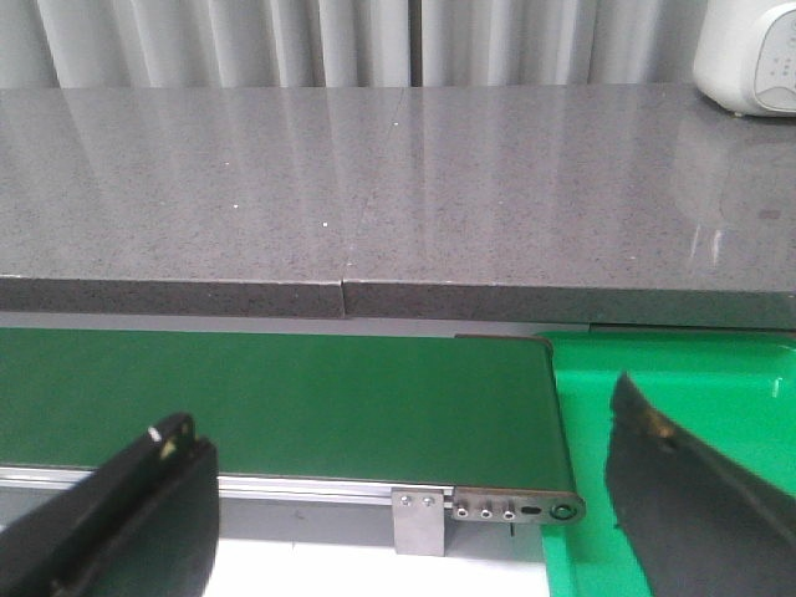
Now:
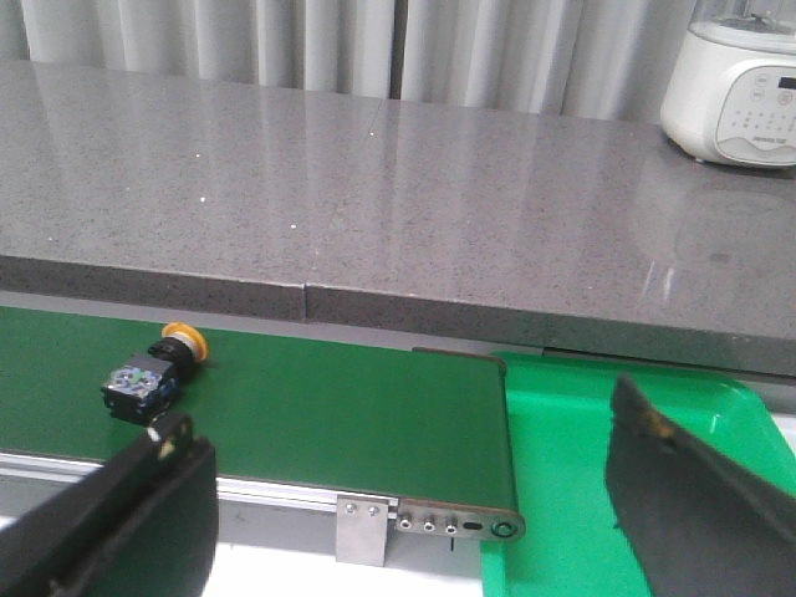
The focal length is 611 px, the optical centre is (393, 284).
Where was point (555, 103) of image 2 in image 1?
[581, 72]
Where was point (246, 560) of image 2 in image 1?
[306, 557]
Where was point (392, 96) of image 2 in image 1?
[413, 84]
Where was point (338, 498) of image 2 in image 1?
[393, 490]
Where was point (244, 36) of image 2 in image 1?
[262, 41]
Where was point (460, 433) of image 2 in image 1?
[510, 417]
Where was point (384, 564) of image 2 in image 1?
[445, 553]
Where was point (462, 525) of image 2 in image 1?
[519, 510]
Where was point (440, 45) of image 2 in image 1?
[458, 26]
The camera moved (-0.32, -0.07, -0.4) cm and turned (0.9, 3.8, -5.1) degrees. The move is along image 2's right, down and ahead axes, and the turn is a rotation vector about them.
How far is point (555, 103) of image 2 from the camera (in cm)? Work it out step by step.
Match in image 1: (581, 72)
Lens distortion: small
With the camera's turn undone = (581, 72) rotated by (-0.9, -3.8, 5.1) degrees = (554, 102)
Parallax in x = 554 − 555 = -1 px, too small to triangulate
Estimated depth ≈ 112.0 cm
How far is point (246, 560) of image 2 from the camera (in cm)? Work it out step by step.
Match in image 1: (306, 557)
Lens distortion: small
With the camera's turn undone = (306, 557) rotated by (-0.9, -3.8, 5.1) degrees = (238, 561)
Parallax in x = 238 − 246 = -8 px, too small to triangulate
Estimated depth ≈ 42.6 cm
